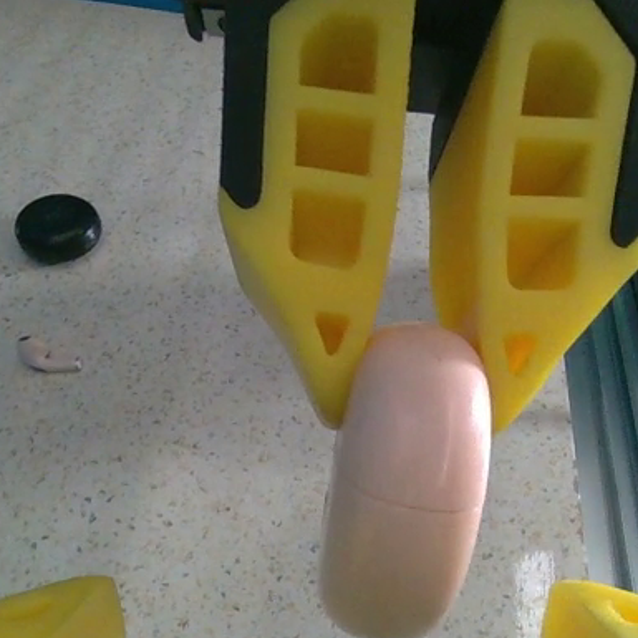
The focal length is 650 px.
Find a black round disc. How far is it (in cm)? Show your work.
Position in the image: (60, 227)
Edges: (18, 238), (100, 218)
Size in the image = sqrt((100 - 18)^2 + (238 - 218)^2) = 84 px
Actual size ≈ 4.8 cm
Distance from the camera = focal length * actual size / size in the image = 650 * 4.8 / 84 = 37.1 cm
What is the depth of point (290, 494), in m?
0.307
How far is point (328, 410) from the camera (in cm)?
9.7
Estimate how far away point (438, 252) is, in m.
0.125
